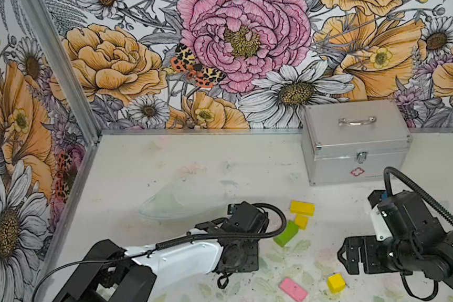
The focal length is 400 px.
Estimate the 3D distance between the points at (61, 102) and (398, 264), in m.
0.960
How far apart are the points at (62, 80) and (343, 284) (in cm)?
90.3
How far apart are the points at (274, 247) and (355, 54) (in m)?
0.554
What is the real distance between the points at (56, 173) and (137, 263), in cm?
71.4
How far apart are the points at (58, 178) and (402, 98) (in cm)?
100.4
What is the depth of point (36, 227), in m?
0.972
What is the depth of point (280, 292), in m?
0.914
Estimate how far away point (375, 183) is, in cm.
111.9
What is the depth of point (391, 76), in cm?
112.1
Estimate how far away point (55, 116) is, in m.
1.073
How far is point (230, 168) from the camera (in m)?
1.148
